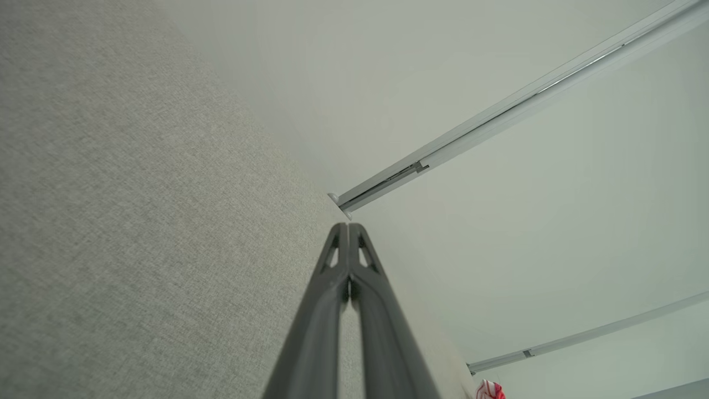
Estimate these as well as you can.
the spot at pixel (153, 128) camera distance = 8.3 inches
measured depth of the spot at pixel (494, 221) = 31.3 inches
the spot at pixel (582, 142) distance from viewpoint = 26.4 inches
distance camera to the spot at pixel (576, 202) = 29.9 inches
